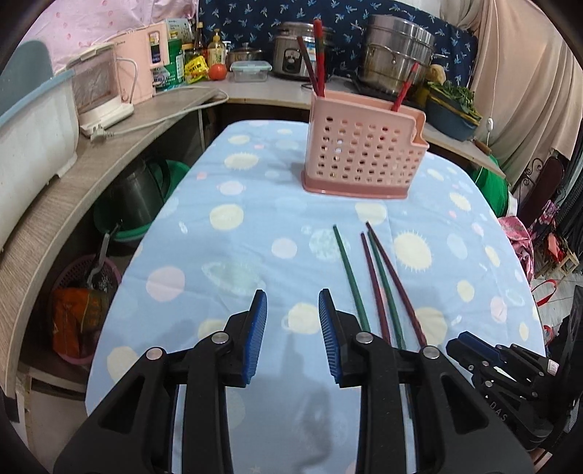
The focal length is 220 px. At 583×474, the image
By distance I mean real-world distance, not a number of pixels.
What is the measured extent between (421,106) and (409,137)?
64.0 cm

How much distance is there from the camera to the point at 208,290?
0.218 m

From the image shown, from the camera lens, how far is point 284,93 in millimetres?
583

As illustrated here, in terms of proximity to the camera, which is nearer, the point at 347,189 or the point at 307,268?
the point at 307,268

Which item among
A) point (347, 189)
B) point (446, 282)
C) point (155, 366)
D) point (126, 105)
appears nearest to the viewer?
point (155, 366)

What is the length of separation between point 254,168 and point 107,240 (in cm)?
36.2

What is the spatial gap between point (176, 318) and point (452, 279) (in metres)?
0.345

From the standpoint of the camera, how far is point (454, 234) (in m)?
0.304

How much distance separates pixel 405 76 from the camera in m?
0.563

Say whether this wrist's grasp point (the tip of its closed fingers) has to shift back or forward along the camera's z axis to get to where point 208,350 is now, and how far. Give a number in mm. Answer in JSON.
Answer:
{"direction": "back", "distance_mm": 63}

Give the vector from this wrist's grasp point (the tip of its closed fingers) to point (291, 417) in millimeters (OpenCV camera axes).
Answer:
(0, 120, 15)

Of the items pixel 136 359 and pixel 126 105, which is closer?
pixel 136 359

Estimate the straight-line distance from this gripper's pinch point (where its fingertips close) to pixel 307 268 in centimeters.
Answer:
11.8

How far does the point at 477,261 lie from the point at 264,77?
2.732ft

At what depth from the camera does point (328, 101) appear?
8.96 inches

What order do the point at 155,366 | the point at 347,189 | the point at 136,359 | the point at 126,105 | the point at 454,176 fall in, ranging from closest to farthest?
the point at 155,366, the point at 136,359, the point at 347,189, the point at 126,105, the point at 454,176

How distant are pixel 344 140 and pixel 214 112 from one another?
1.965 ft

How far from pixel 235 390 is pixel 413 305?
0.208 metres

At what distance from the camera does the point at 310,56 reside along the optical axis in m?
0.637

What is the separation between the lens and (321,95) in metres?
0.229

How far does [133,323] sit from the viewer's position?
179 millimetres

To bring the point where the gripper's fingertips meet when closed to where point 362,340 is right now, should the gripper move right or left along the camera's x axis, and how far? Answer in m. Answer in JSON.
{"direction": "right", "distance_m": 0.026}

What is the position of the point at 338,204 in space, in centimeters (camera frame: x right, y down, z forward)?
(6.8, -4.6, 32.0)

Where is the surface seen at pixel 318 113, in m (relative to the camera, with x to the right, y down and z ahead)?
(0.032, -0.151, 0.244)

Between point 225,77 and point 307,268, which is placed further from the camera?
point 225,77

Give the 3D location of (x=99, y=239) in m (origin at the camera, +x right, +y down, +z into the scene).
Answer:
(-0.484, 0.008, 0.407)

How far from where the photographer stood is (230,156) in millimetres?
387
